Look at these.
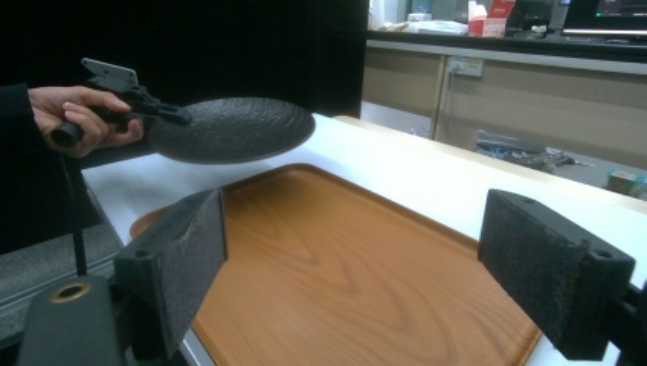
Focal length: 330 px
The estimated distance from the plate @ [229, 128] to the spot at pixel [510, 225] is 43.8 cm.
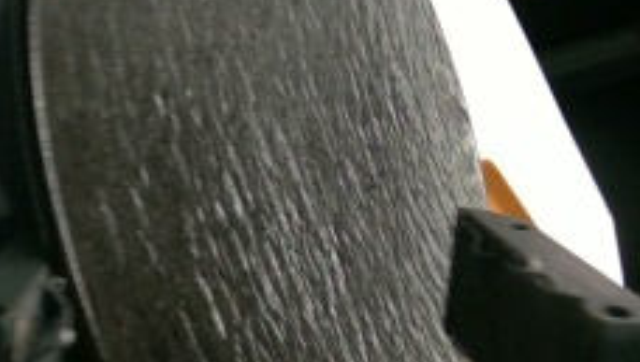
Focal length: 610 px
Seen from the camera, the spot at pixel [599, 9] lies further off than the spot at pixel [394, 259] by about 121.8 cm.
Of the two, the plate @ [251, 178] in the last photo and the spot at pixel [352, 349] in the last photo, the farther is the spot at pixel [352, 349] in the last photo.
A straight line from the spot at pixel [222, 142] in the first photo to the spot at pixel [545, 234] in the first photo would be 41.1 cm long.
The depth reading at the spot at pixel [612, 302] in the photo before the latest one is 7.0 cm.
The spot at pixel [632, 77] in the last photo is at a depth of 139.0 cm.
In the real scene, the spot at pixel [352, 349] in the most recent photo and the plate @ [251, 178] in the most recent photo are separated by 5.7 cm, point to point.
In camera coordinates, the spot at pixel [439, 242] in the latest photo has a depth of 23.2 cm.
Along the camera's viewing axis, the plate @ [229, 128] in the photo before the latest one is 47.6 cm out.
